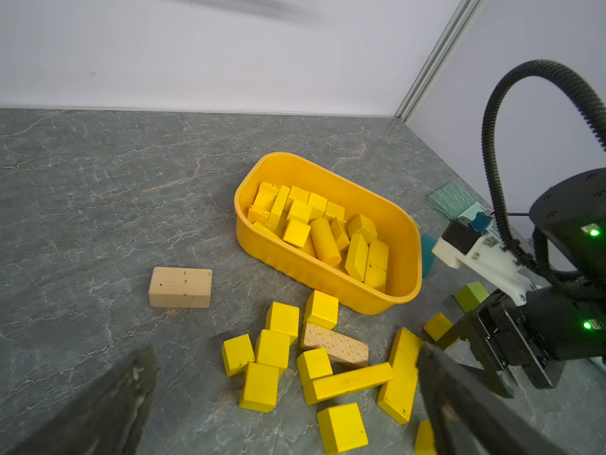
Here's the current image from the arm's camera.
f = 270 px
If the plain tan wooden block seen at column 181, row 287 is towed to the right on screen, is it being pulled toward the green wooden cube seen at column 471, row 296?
yes
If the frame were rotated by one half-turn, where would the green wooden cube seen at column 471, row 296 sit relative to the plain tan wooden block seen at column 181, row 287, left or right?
left
